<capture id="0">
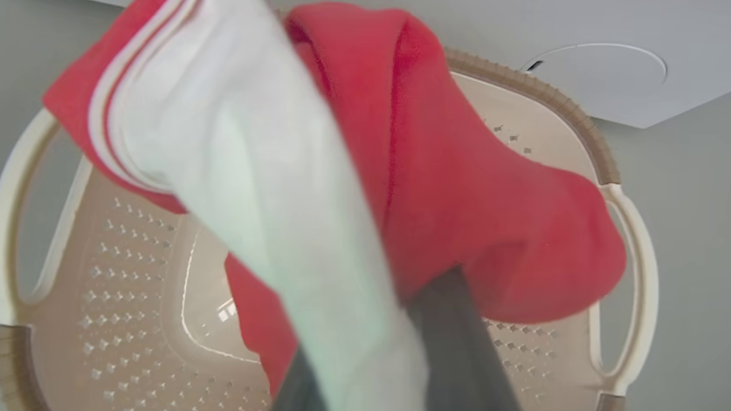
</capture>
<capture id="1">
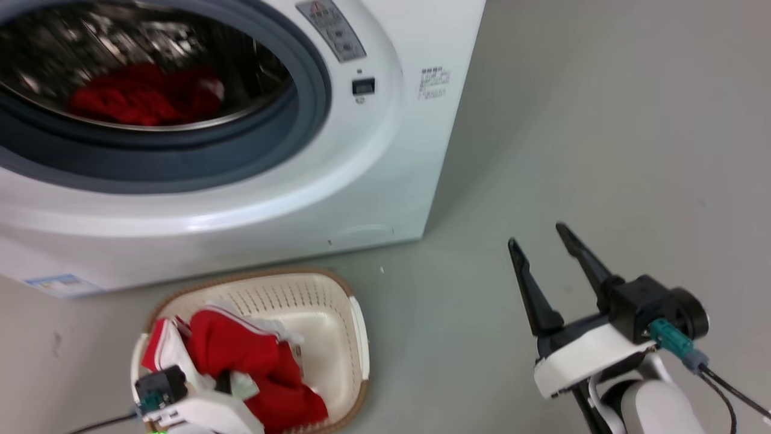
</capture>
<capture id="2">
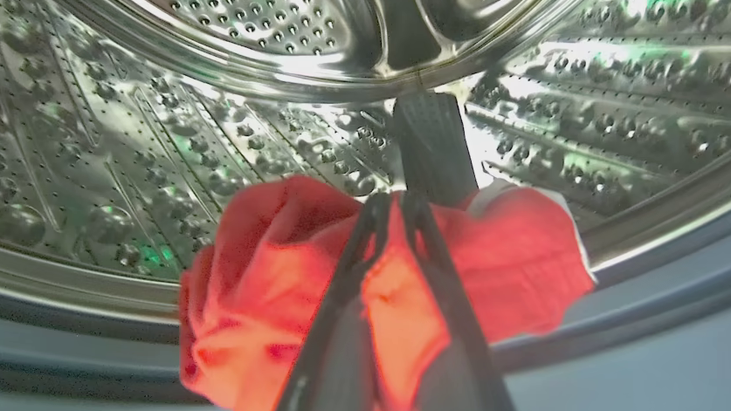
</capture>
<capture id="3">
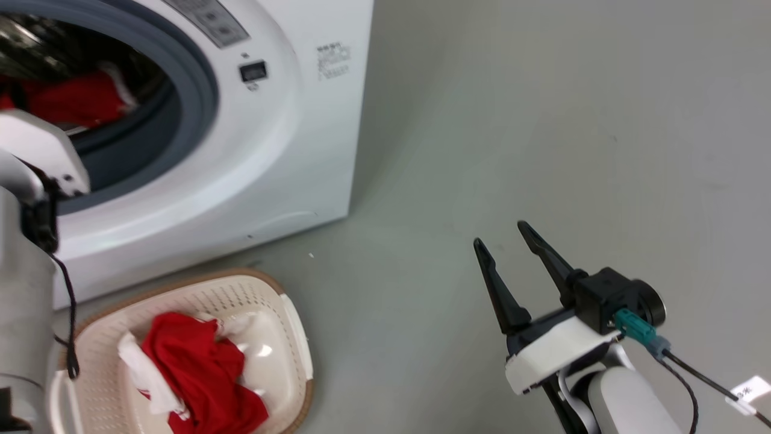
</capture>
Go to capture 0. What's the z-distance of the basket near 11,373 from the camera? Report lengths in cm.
Around 19.4cm.
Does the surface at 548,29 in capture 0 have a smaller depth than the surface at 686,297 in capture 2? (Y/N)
N.
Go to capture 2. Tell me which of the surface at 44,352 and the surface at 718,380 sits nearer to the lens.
The surface at 718,380.
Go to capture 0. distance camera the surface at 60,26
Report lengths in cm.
Around 38.6cm.
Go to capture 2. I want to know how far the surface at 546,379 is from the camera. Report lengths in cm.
Around 17.7cm.
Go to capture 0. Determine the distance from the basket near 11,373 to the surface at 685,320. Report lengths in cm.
Around 53.0cm.
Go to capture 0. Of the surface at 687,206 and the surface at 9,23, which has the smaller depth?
The surface at 9,23.
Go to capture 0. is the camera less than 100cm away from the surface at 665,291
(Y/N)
Y.
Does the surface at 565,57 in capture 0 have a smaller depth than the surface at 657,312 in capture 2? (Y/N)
N.
